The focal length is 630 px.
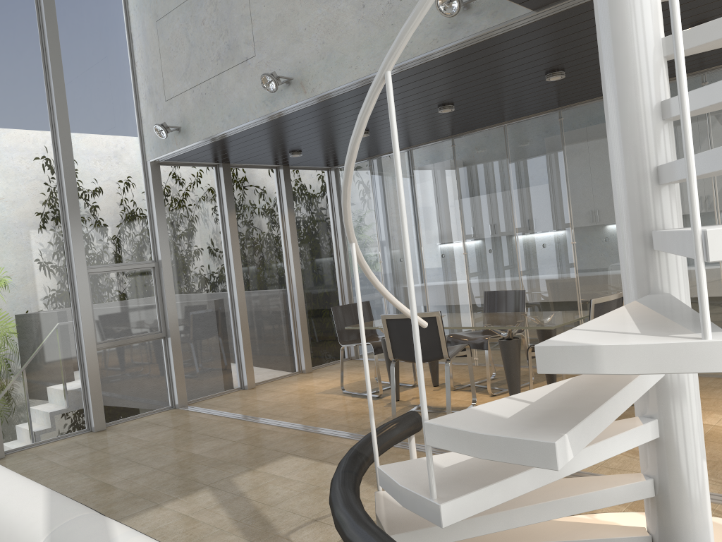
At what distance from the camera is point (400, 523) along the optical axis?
75.1 inches

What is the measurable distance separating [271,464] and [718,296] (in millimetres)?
4084

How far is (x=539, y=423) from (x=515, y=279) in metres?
5.66

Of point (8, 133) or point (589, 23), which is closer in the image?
point (589, 23)

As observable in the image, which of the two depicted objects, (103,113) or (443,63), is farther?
(103,113)

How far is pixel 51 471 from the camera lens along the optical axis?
4950 millimetres

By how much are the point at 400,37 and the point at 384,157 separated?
664 centimetres

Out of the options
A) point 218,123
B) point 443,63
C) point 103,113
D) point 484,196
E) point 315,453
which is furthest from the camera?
point 484,196

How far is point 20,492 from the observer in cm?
224

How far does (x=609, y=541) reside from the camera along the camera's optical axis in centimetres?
208

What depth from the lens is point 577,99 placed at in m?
5.99

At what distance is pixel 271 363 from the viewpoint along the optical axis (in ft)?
25.7

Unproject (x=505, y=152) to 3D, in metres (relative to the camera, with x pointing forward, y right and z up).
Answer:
(6.87, 1.59, 1.30)

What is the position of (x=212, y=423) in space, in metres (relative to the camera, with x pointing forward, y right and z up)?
(5.97, -1.42, -1.45)

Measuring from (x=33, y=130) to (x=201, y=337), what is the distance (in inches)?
108

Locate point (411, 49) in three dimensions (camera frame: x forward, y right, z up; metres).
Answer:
(4.17, 0.34, 1.48)

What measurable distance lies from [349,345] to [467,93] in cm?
278

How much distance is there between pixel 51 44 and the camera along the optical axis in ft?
19.9

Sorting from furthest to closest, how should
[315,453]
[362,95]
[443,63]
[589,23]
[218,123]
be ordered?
[218,123]
[362,95]
[315,453]
[443,63]
[589,23]

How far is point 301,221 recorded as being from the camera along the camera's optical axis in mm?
8343

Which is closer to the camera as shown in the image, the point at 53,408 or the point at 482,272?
the point at 53,408

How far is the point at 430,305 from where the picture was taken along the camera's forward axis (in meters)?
7.78

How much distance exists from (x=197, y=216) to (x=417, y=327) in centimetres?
607
